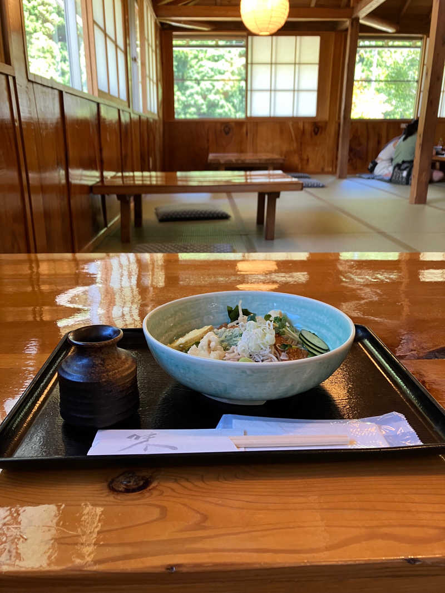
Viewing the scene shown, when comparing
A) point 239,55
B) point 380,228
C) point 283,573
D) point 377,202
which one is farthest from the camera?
point 239,55

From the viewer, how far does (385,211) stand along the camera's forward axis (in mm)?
4473

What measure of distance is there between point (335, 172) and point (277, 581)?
8640 mm

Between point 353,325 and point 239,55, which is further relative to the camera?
point 239,55

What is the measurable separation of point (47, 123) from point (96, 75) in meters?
1.24

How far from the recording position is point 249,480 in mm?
392

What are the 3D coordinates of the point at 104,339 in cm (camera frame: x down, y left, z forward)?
(4, 12, 47)

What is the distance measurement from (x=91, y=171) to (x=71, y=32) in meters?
0.82

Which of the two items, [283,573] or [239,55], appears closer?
[283,573]

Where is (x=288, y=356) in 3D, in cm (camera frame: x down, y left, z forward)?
(7, -8, 53)

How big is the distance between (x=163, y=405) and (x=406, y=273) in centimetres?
76

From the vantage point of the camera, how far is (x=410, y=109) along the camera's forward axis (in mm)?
8375

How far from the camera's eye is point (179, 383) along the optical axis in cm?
53

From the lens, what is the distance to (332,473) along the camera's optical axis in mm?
399

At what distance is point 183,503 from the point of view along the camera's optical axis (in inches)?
14.4

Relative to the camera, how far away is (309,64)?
25.7ft

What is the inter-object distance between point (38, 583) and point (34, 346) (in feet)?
1.32

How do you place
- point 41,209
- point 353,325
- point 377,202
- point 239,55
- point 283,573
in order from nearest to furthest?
point 283,573 → point 353,325 → point 41,209 → point 377,202 → point 239,55

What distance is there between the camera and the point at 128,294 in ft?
2.93

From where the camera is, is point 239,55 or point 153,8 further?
point 239,55

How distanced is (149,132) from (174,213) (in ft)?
8.35

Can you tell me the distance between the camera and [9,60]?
1.80 metres

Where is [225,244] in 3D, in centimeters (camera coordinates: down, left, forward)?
(-36, -2, 328)
